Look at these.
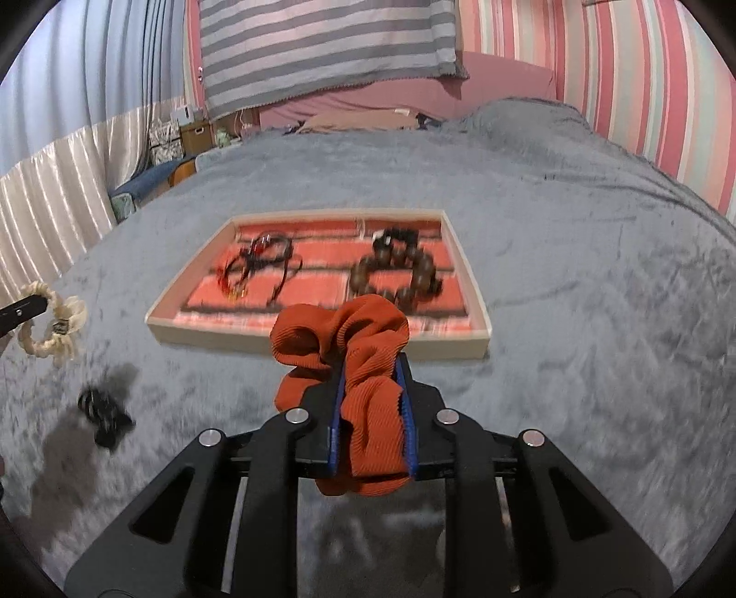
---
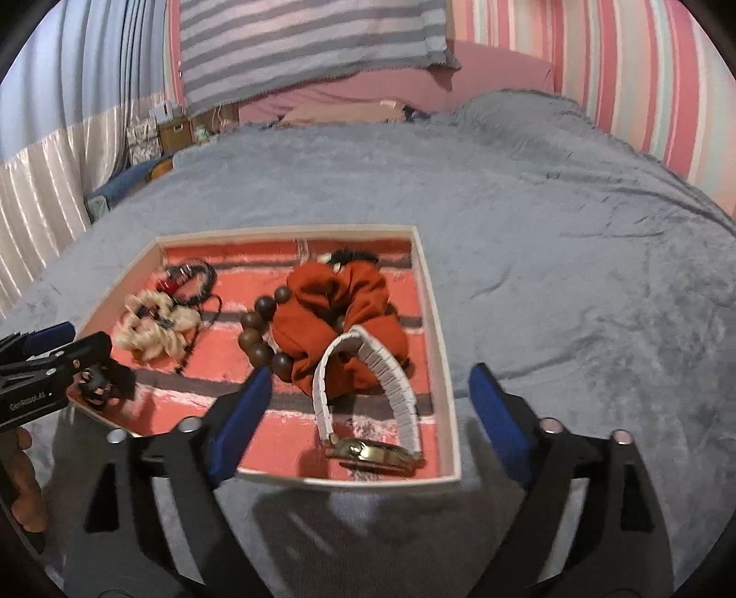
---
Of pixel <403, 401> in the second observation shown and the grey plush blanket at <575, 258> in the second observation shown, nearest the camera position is pixel <403, 401> in the second observation shown.
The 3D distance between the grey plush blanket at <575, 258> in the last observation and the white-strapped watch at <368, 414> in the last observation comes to 307 mm.
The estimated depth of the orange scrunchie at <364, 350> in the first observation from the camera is 112 mm.
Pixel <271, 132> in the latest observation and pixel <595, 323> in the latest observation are 1364 mm apart.
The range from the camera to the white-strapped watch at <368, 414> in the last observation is 170 mm.
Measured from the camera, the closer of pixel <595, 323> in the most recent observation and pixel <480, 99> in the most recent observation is pixel <595, 323> in the most recent observation.
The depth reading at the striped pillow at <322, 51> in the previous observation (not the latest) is 1269 mm.
